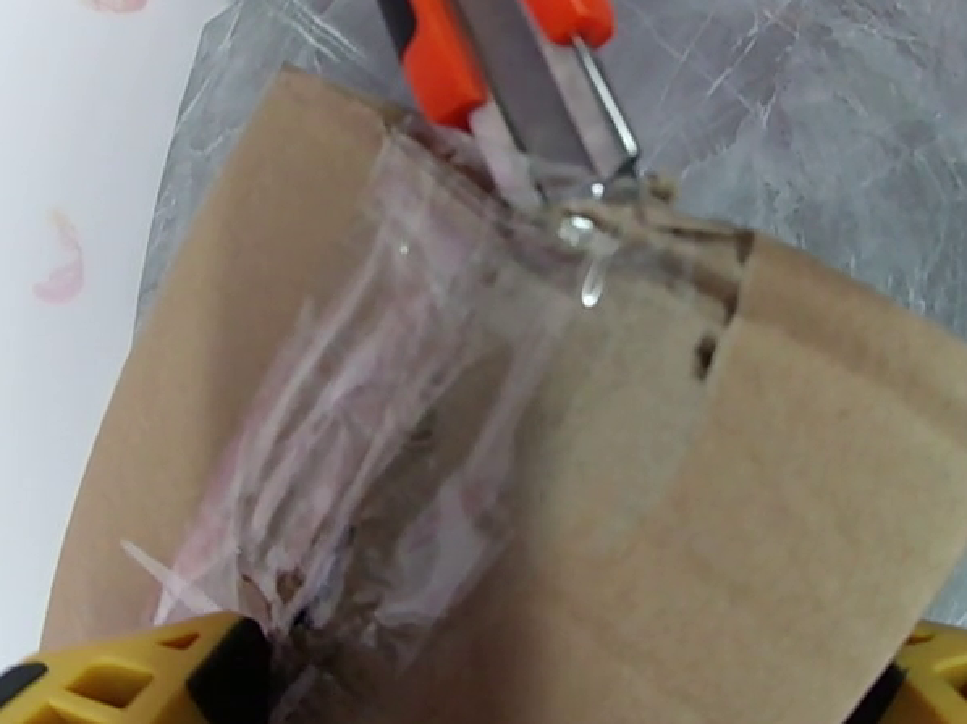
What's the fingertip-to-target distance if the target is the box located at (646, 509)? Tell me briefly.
Something like 0.039 m.

